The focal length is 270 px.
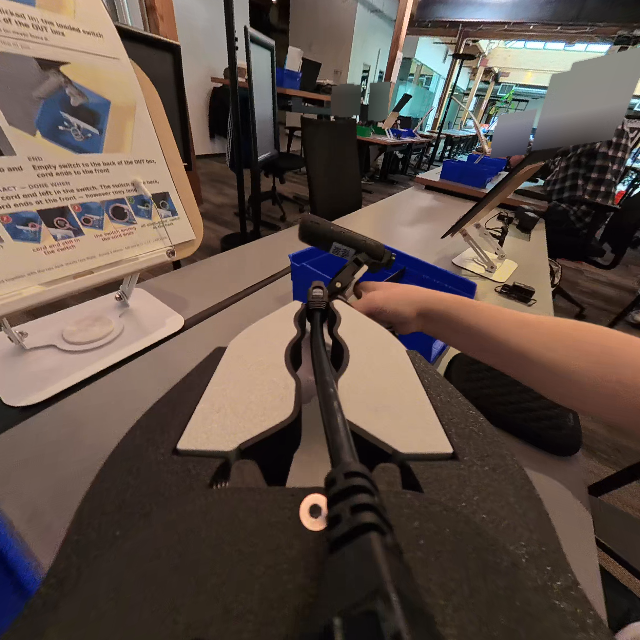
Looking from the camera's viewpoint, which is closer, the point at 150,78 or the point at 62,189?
the point at 62,189

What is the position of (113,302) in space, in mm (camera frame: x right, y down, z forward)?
(-358, -31, 476)

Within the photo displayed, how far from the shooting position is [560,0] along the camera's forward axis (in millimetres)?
3895

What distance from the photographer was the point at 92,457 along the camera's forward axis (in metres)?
0.29

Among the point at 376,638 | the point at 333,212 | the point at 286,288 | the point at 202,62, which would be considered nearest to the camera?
the point at 376,638

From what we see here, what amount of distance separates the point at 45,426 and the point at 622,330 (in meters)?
3.05

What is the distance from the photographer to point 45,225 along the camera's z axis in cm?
27.6

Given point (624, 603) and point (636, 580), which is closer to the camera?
point (624, 603)

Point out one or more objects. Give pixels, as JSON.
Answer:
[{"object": "black cord", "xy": [331, 400]}]

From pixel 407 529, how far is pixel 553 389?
339 millimetres

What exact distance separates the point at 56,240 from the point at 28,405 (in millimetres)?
200

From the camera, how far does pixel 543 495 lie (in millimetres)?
319

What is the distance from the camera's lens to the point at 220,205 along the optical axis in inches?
120.17

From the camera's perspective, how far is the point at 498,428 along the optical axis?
38.5 centimetres

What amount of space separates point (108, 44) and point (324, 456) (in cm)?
52.2

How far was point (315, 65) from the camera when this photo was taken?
7.648ft

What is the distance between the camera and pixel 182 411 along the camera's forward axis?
0.07 m

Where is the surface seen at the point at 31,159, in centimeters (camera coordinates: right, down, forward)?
(-27.8, -15.5, 26.4)
